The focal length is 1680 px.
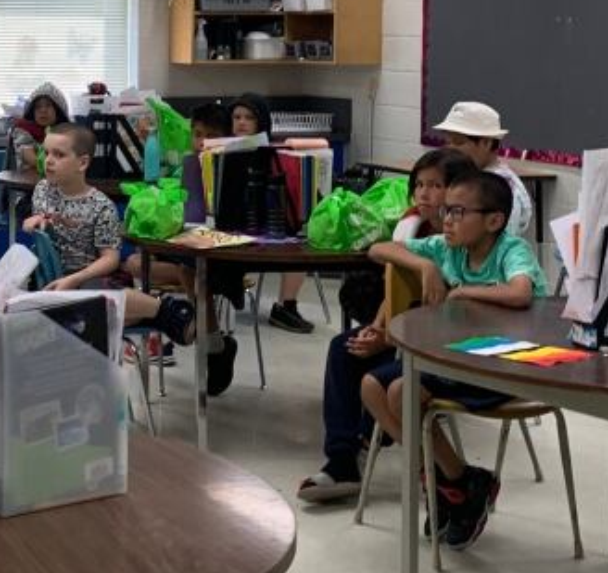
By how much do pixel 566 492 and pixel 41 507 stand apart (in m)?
3.03

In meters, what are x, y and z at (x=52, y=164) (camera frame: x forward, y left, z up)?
(5.67, 0.85, 0.42)

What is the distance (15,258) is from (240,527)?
21.0 inches

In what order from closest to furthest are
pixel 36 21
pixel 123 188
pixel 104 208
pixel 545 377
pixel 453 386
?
pixel 545 377, pixel 453 386, pixel 104 208, pixel 123 188, pixel 36 21

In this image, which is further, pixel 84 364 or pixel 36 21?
pixel 36 21

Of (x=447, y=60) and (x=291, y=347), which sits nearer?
(x=291, y=347)

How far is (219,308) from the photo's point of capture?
7777 mm

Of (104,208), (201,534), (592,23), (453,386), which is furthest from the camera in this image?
(592,23)

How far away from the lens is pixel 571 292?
4.15m

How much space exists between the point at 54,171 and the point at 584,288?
2.22 meters

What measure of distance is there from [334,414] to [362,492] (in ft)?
1.10

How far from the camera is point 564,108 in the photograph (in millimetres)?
8328

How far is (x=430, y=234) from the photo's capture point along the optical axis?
5.19 metres

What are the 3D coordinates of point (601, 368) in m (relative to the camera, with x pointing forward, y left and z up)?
(3.86, -0.67, -0.18)

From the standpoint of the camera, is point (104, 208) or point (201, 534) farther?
point (104, 208)

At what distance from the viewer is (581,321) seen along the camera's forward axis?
412cm

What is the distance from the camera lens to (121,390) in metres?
2.58

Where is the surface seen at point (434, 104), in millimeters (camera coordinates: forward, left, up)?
(9422, -725, 1013)

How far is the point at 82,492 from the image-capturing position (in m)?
2.56

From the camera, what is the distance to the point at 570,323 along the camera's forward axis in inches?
172

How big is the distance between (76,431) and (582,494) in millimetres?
3228

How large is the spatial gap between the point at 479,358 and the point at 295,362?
356cm

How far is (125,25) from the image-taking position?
10.4 meters
